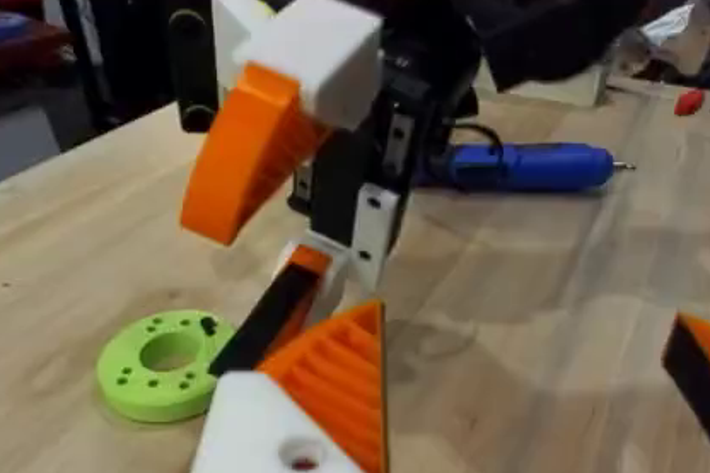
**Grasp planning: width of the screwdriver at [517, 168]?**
4.4 cm

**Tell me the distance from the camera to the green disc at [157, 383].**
38.1 cm

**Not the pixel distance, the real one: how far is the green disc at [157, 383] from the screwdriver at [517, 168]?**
38.7 cm

